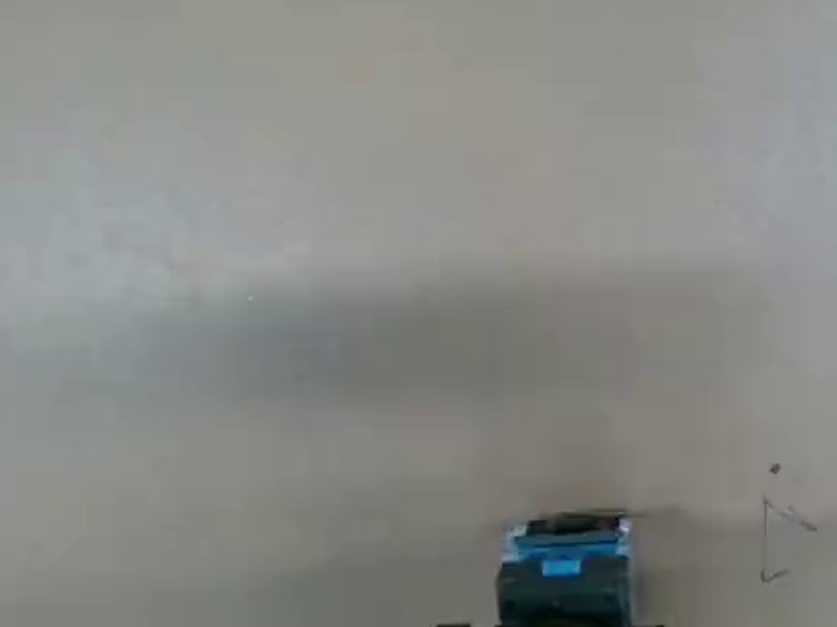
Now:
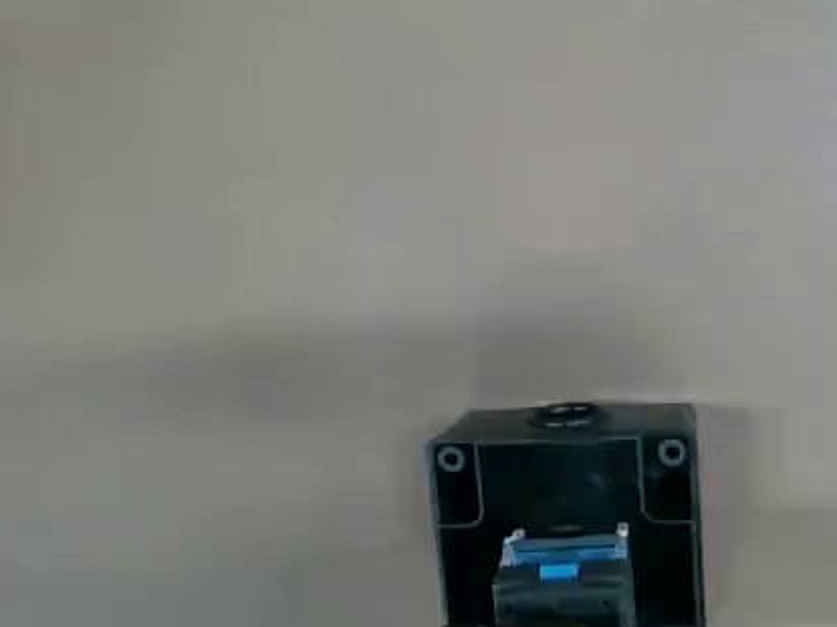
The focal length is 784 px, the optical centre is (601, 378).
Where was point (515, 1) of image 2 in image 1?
out of view
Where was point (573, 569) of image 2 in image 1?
moved
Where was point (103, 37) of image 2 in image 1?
out of view
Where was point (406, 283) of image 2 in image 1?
out of view
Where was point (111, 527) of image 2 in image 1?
out of view
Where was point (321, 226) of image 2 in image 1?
out of view
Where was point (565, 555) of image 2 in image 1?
moved
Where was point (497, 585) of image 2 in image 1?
moved
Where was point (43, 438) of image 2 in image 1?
out of view
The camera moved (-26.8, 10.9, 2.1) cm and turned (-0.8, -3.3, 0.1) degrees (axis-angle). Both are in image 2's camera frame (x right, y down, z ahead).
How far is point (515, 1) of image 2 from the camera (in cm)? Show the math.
In image 1: out of view, so can't triangulate
Depth by eye ≈ 21.5 cm
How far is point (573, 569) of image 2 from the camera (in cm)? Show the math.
In image 1: it moved, so can't triangulate
Depth by eye ≈ 17.4 cm
